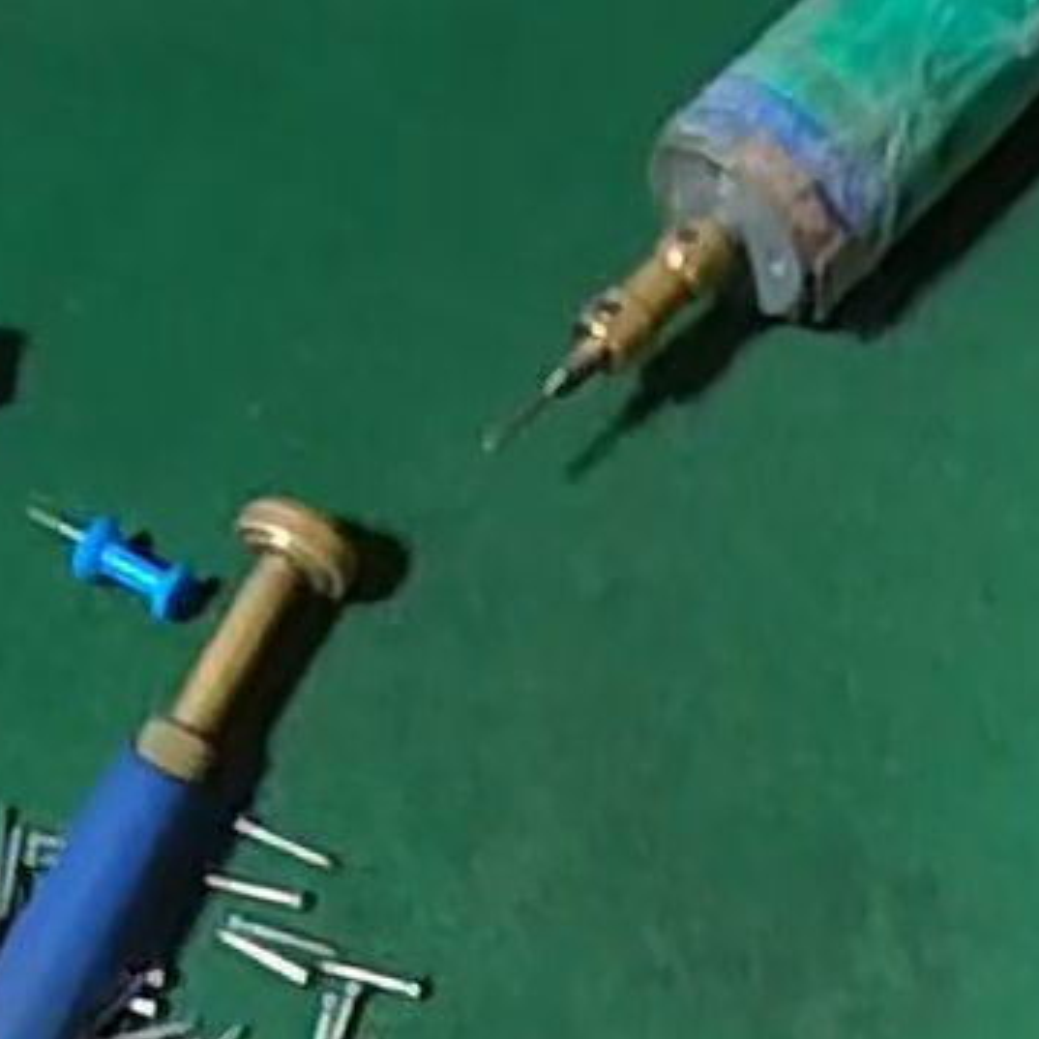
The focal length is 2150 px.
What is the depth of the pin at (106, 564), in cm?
25.9
